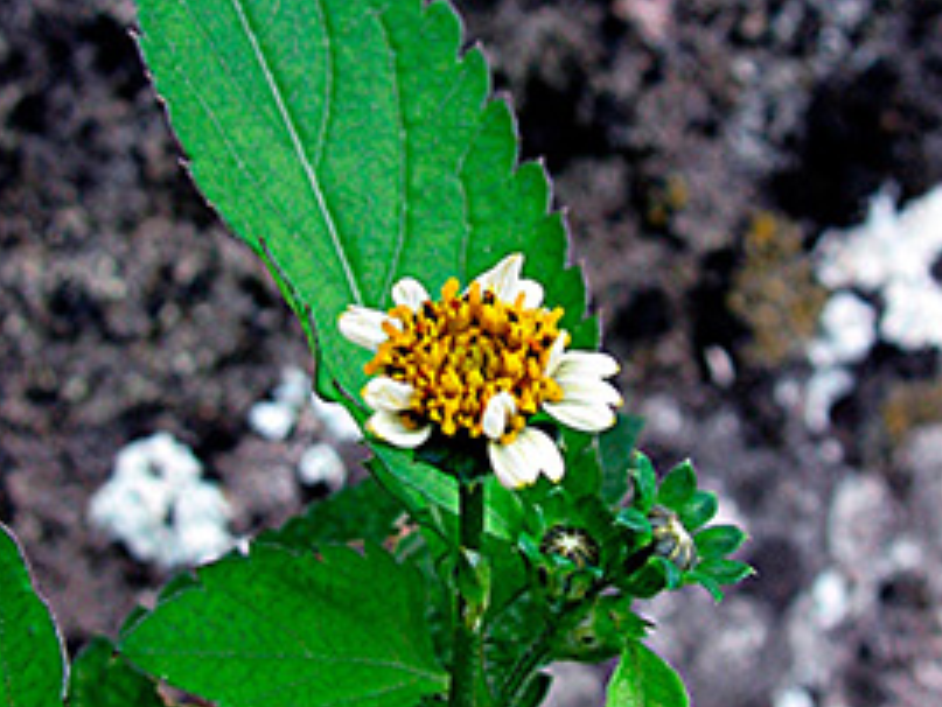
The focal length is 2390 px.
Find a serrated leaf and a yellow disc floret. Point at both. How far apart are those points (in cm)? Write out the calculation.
Serrated leaf: pixel (309, 64), depth ≈ 12.7 cm
Yellow disc floret: pixel (481, 369), depth ≈ 11.1 cm
Difference across the image ≈ 1.8 cm
Depth difference = 12.7 − 11.1 = 1.6 cm
Distance = √(difference across the image² + depth difference²) = √(1.8² + 1.6²) = 2.4 cm
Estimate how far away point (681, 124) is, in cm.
17.2
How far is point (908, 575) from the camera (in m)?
0.177
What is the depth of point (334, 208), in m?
0.126
